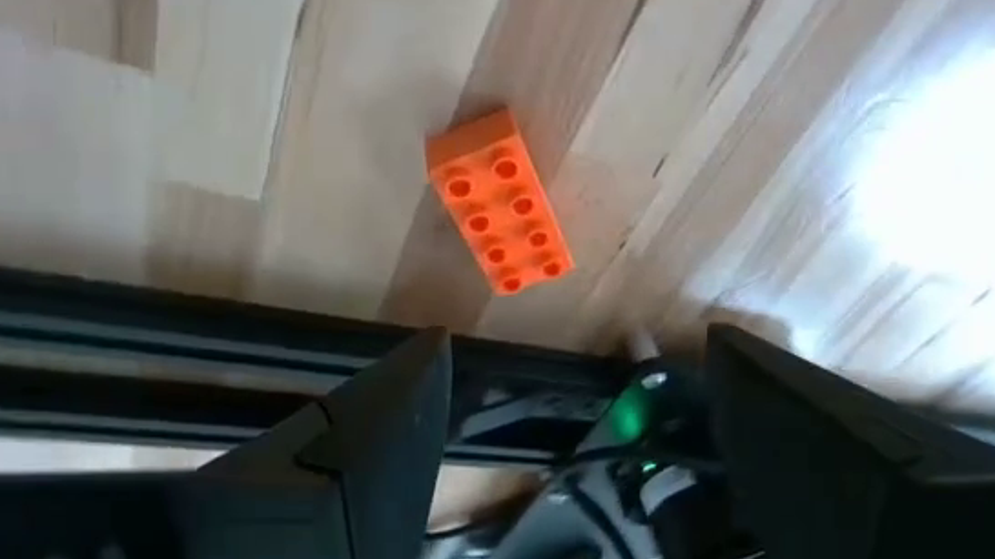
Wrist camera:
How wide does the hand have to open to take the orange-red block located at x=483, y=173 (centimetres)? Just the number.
3.2
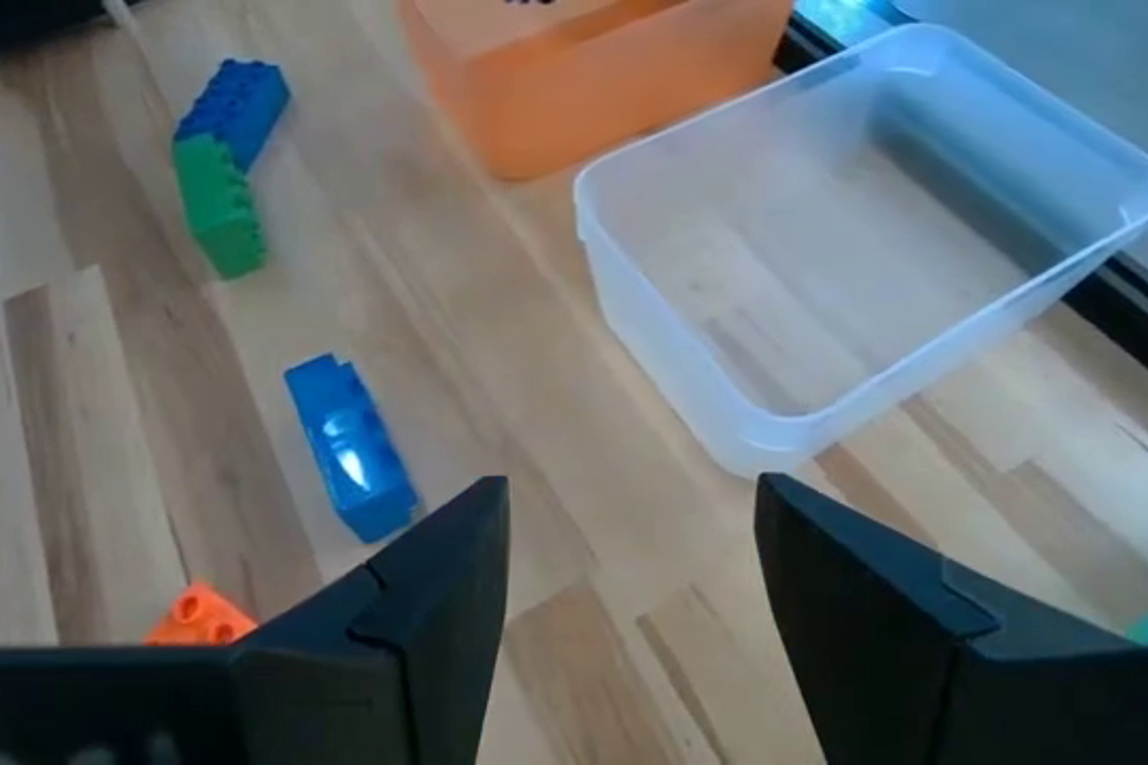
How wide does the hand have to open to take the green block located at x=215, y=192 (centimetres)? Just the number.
2.8
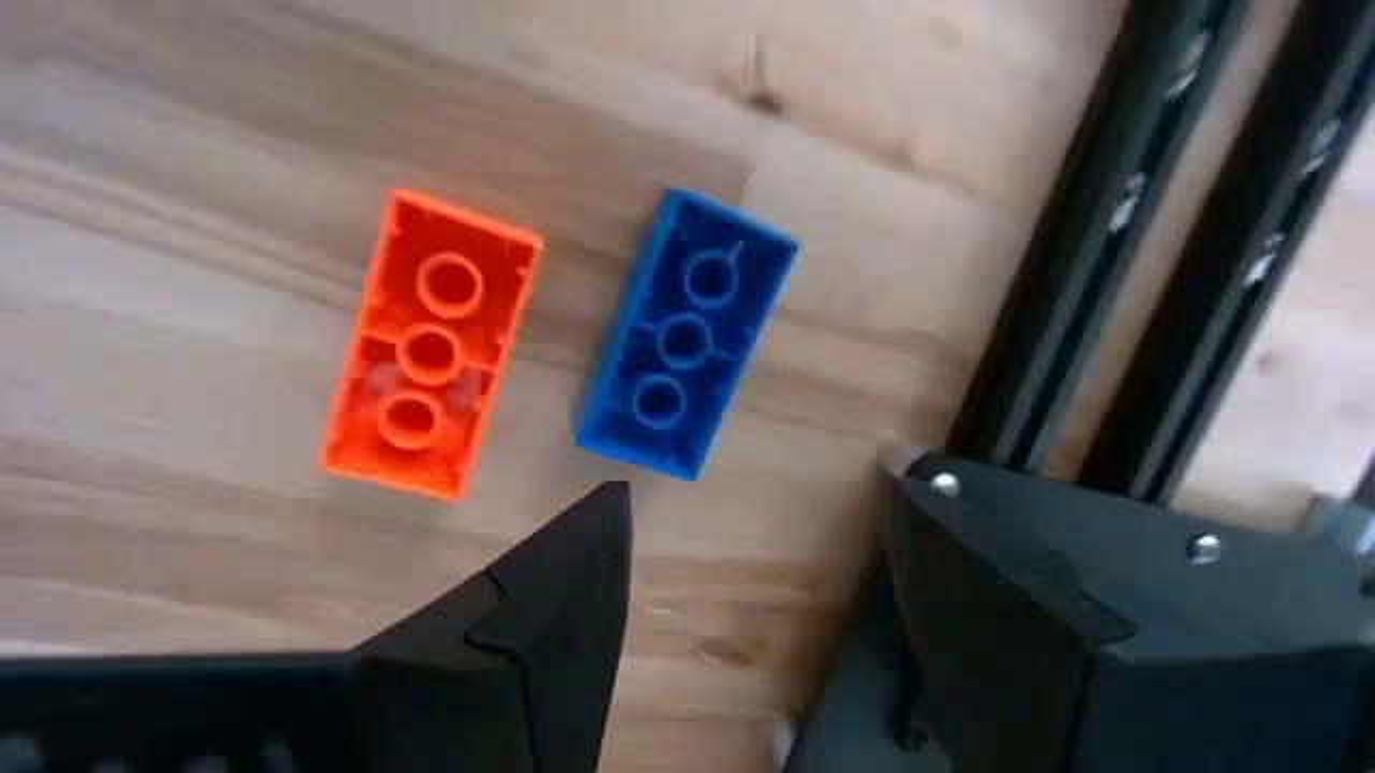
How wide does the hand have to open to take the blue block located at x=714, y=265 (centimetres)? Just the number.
3.3
